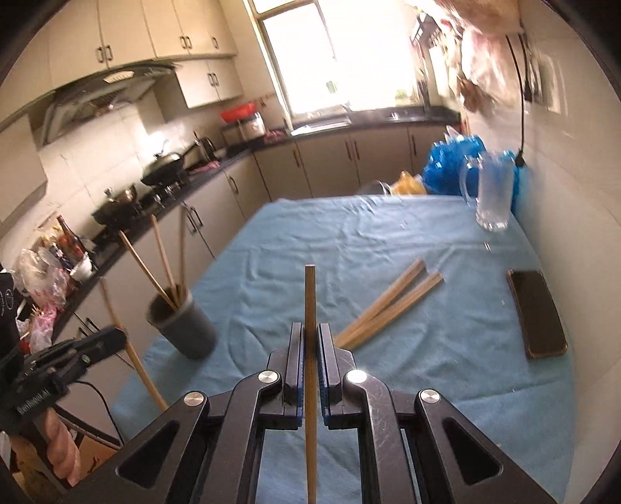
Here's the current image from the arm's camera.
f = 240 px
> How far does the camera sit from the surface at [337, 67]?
56.6 in
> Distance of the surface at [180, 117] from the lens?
57.5 in
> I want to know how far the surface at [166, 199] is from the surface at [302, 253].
41.1 in
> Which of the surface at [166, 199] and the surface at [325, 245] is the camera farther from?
the surface at [166, 199]
